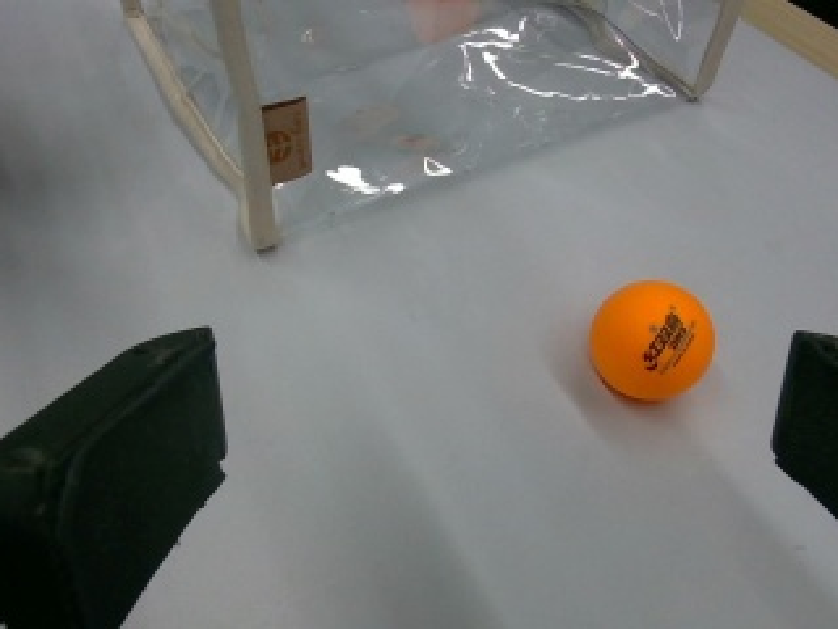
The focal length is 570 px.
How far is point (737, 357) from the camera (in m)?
0.21
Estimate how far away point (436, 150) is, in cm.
27.1
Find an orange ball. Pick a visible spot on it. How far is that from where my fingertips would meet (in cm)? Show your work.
Where the fingertips would meet: at (494, 357), depth: about 11.2 cm
Orange ball: at (653, 334), depth: about 17.4 cm
Ahead = object depth - fingertip depth = 17.4 - 11.2 = 6.2 cm
Right of the fingertips: about 5.4 cm
Down from the fingertips: about -0.2 cm
Distance = sqrt(ahead^2 + right^2 + down^2) = sqrt(6.2^2 + 5.4^2 + (-0.2)^2) = 8.2 cm
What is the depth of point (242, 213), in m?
0.23
